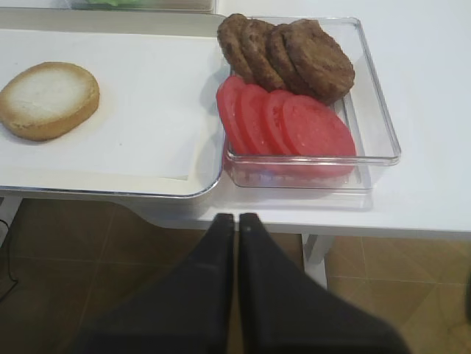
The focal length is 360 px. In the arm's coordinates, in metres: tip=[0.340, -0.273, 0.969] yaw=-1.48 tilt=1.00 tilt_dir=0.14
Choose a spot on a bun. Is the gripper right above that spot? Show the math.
Bun: at (48, 99)
Spot straight below the gripper: (249, 333)
Offset right in the image ~ -0.188 m
Offset up in the image ~ 0.204 m
Image right, in the arm's axes = (cos(yaw), sin(yaw)) = (cos(-1.48), sin(-1.48)) = (0.091, -0.996)
Image up, in the arm's axes = (-sin(yaw), cos(yaw)) = (0.996, 0.091)
Move = offset right * image right + offset up * image up = -0.188 * (0.091, -0.996) + 0.204 * (0.996, 0.091) = (0.186, 0.206) m
Target = tip + move = (0.340, -0.273) + (0.186, 0.206) = (0.526, -0.067) m
Distance to move = sqrt(0.186**2 + 0.206**2) = 0.278 m
Lined up (within 0.02 m)? 0.278 >= 0.02, so no
